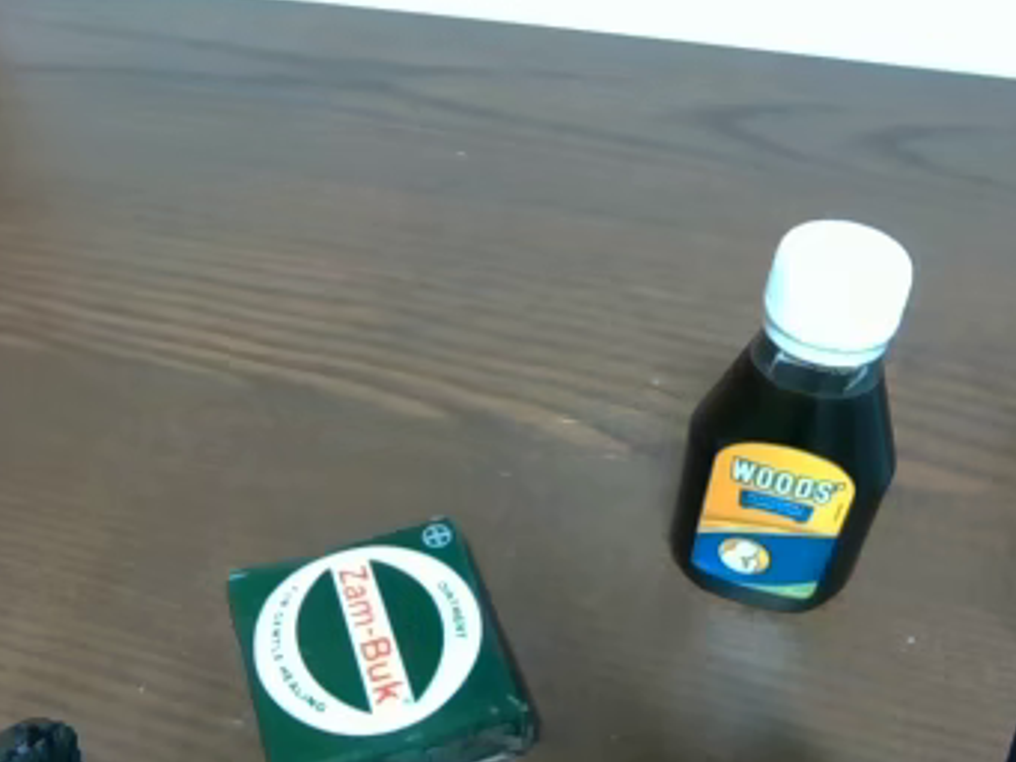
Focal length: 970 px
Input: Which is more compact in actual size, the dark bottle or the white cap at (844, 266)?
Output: The white cap.
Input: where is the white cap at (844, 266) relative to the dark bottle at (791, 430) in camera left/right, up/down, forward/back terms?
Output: Right: 0.2 inches, up: 1.4 inches, back: 0.8 inches.
